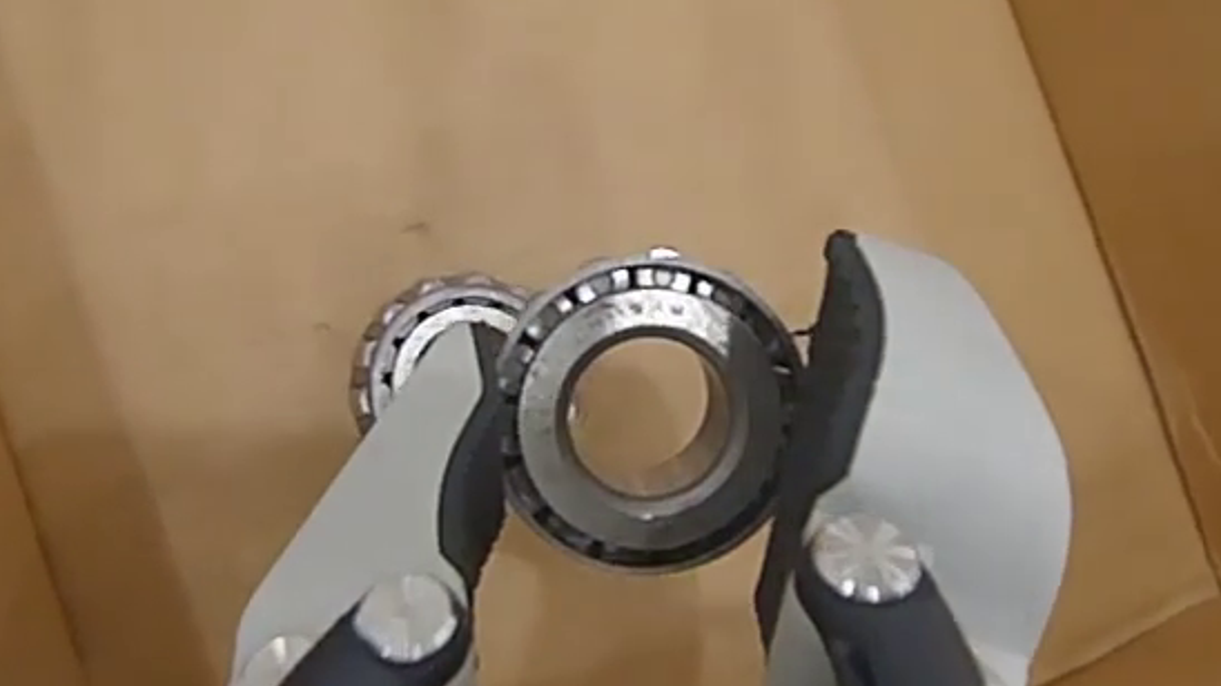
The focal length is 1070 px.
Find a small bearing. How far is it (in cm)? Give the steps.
Pixel: (716, 491)
Edges: (612, 564), (669, 253)
Apparent size = sqrt((669 - 612)^2 + (564 - 253)^2) = 316 px
Real size ≈ 3.6 cm
Depth = focal length * real size / apparent size = 1070 * 3.6 / 316 = 12.2 cm
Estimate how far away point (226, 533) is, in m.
0.17
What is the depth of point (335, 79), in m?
0.18
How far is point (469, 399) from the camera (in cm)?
11.2
